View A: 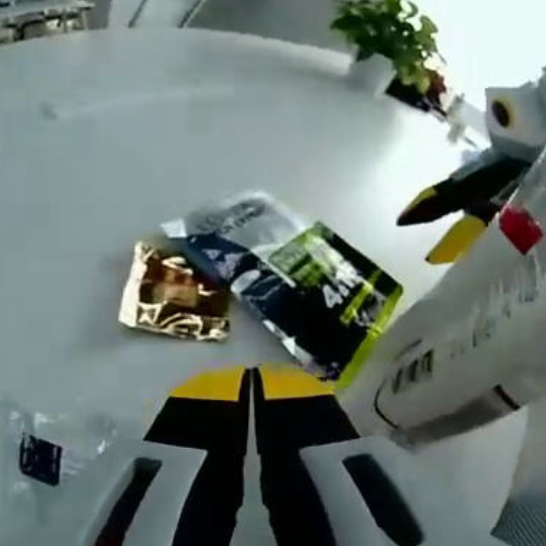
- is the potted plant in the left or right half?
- right
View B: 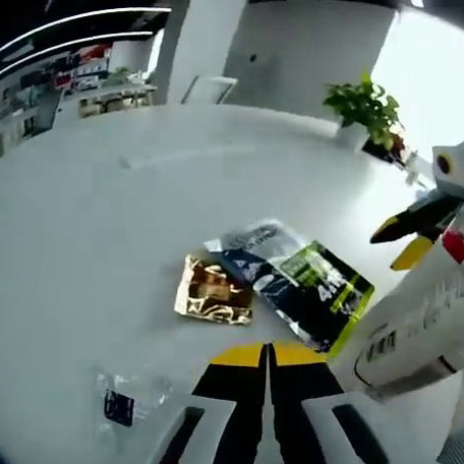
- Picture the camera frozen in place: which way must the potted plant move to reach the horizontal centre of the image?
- left
